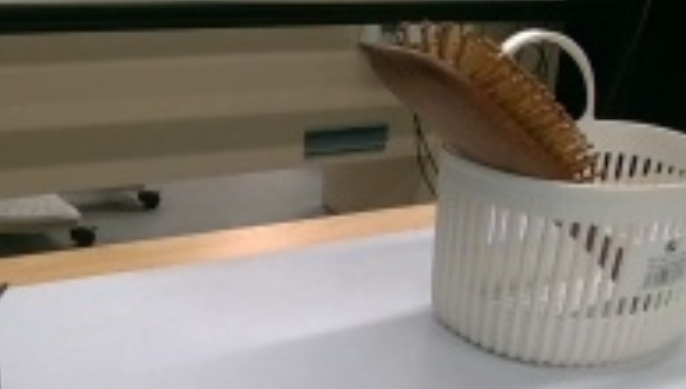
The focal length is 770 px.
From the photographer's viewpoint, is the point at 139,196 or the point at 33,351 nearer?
the point at 33,351

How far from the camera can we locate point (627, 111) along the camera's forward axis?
5.256 ft

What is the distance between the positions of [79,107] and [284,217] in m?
0.941

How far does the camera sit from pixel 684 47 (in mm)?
1598

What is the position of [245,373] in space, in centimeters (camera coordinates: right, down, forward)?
(-4.9, 8.9, 37.5)

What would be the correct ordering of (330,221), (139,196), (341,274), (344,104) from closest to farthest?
(341,274), (330,221), (344,104), (139,196)

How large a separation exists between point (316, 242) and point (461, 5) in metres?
0.912

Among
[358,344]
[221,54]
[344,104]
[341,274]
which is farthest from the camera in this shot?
[344,104]

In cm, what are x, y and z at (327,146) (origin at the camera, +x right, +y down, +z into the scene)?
(-4.1, -10.5, 173.6)

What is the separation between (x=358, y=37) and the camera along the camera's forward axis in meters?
1.659

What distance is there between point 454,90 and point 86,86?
123.0 centimetres

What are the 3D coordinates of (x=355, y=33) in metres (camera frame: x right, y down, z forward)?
(0.021, -0.338, 1.654)

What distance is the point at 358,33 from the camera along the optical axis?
5.434ft

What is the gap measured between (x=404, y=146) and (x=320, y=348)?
4.765ft

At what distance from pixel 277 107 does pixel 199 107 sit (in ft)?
0.570

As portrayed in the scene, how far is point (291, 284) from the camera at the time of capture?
47.8cm

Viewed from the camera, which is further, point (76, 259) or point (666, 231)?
point (76, 259)

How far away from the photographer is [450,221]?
1.350ft

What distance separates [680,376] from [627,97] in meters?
1.281

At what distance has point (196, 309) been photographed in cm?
43.7

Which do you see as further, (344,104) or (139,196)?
(139,196)

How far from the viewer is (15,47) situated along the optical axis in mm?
1343

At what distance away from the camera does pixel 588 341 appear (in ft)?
1.293
